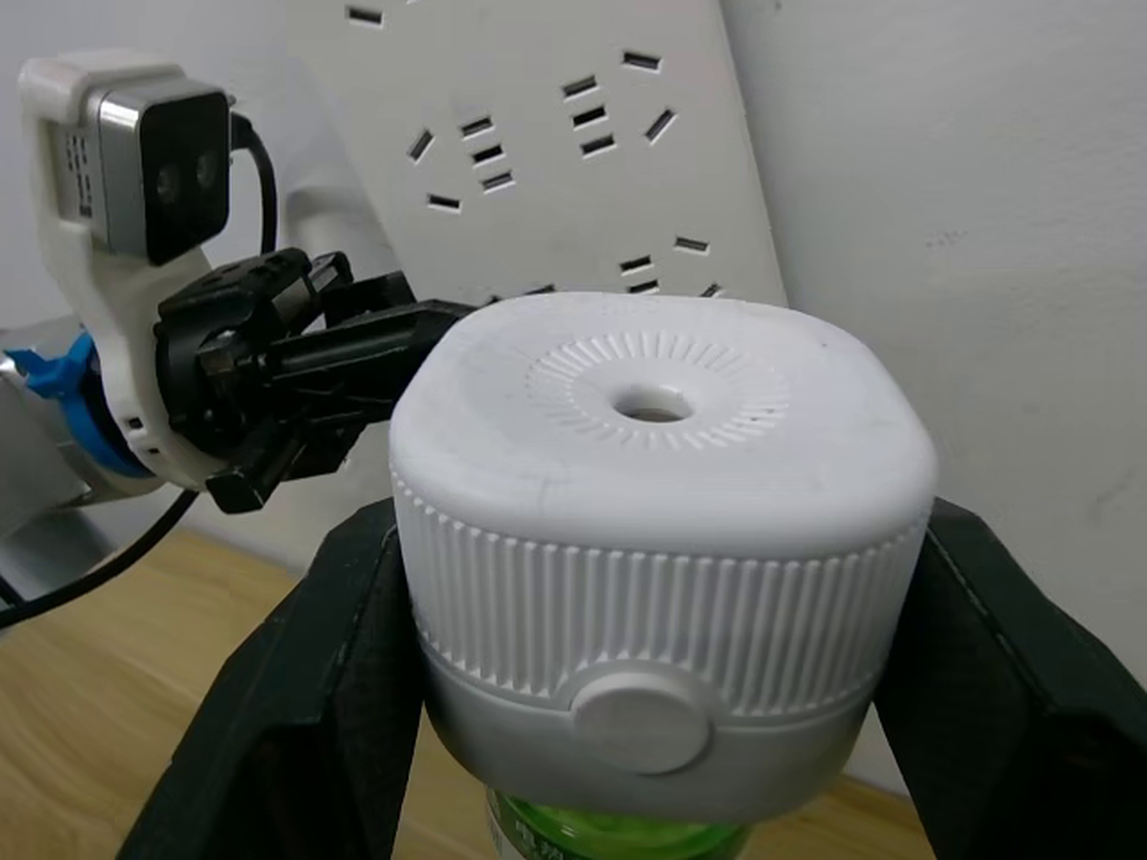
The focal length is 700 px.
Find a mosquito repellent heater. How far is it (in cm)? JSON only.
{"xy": [664, 549], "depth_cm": 6.0}
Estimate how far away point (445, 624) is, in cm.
7.0
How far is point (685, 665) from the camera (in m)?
0.064
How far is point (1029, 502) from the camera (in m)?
0.205
